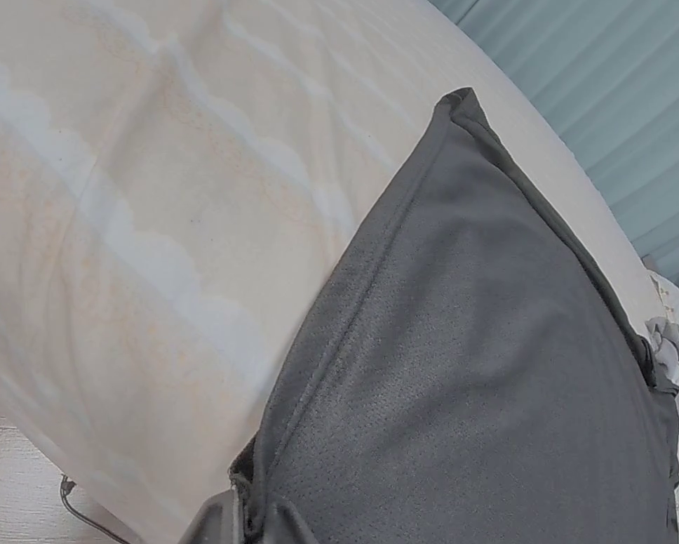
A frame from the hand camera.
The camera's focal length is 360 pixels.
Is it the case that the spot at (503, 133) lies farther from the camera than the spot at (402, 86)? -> yes
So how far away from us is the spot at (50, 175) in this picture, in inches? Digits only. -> 3.5
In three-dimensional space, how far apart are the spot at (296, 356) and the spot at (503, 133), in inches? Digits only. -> 19.7
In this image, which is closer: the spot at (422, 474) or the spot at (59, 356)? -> spot at (59, 356)
